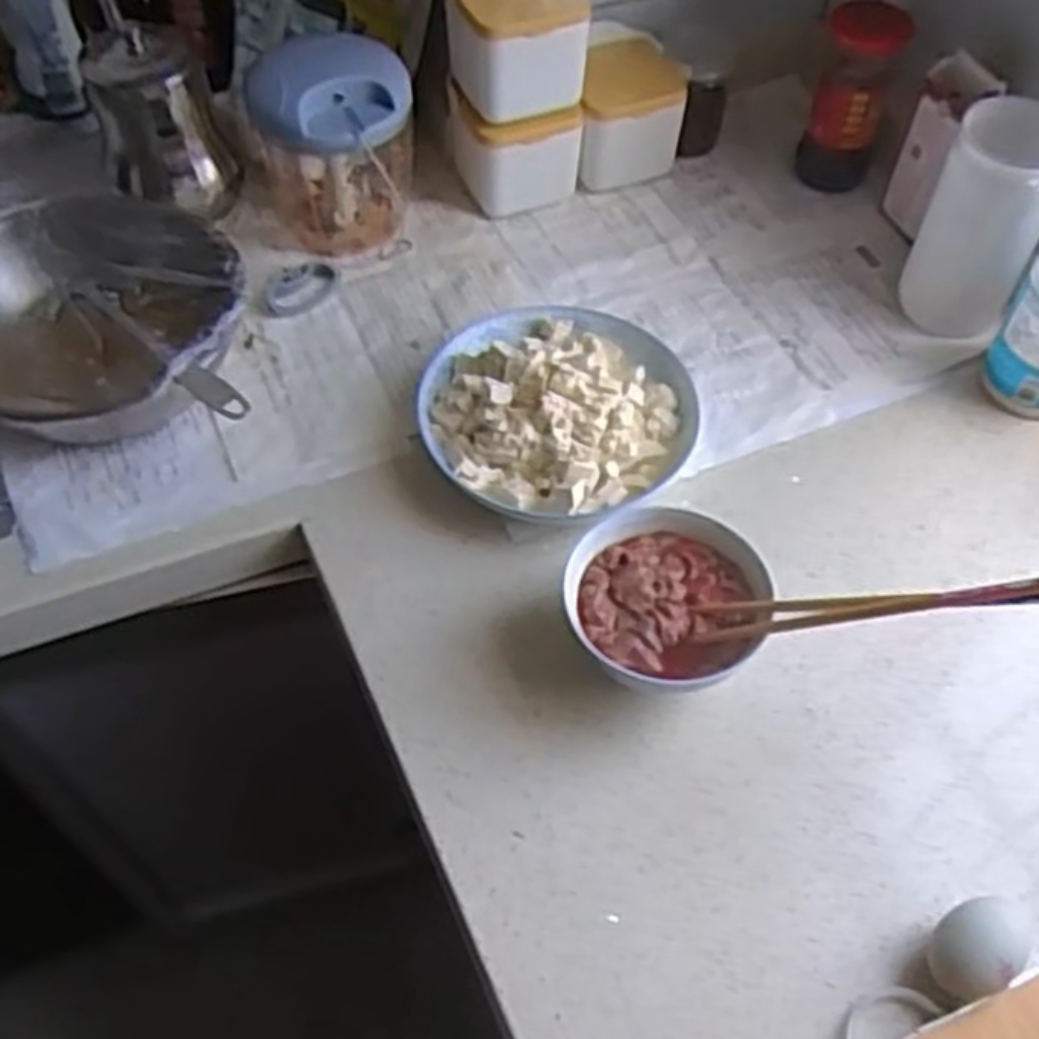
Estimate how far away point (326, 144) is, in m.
0.774
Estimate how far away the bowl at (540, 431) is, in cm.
74.6
